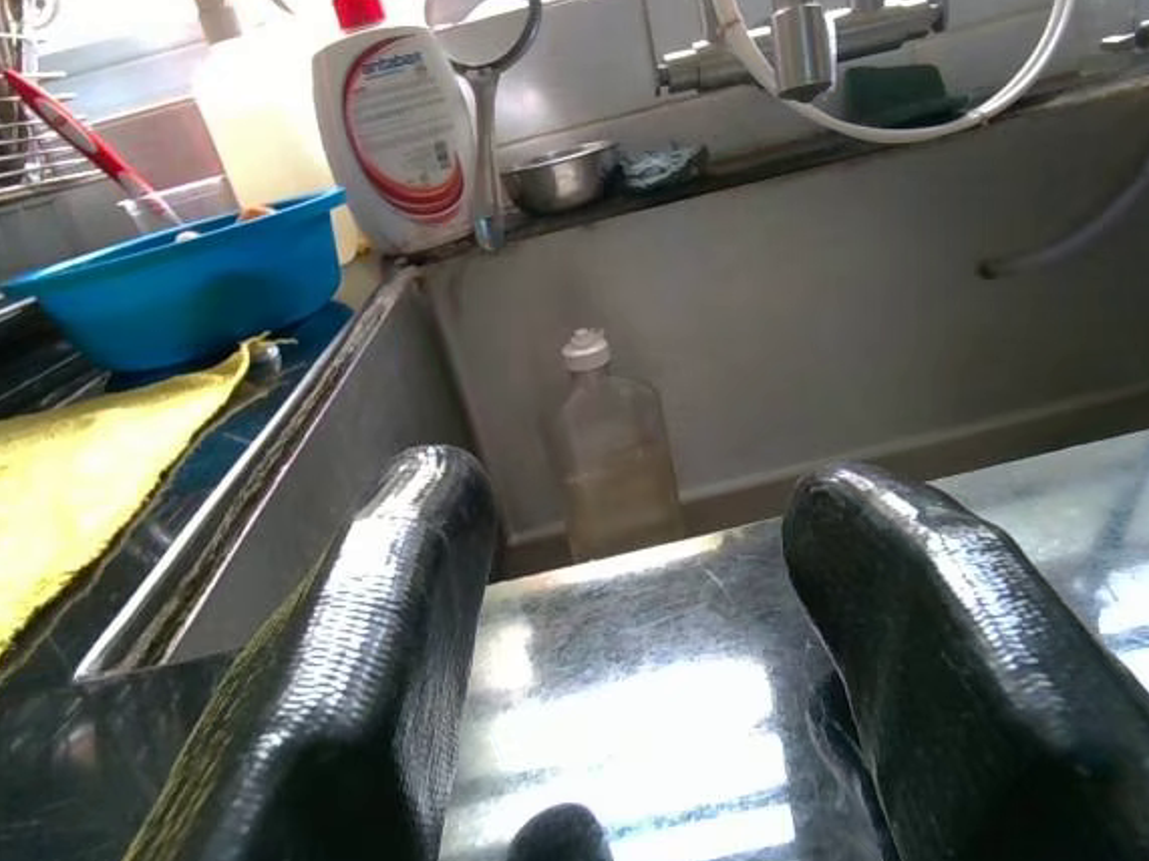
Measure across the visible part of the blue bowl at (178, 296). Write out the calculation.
Real span ≈ 13.6 cm
Endpoints: (65, 334), (334, 245)
Apparent span = sqrt((334 - 65)^2 + (334 - 245)^2) = 283 px
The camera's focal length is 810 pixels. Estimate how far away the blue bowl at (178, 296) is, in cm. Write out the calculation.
Distance = focal length * real span / apparent span = 810 * 13.6 / 283 = 38.9 cm
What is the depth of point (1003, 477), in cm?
13.9
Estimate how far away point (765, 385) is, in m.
0.610
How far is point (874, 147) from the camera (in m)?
0.534
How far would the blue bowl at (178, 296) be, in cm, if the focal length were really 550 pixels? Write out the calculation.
Distance = focal length * real span / apparent span = 550 * 13.6 / 283 = 26.4 cm
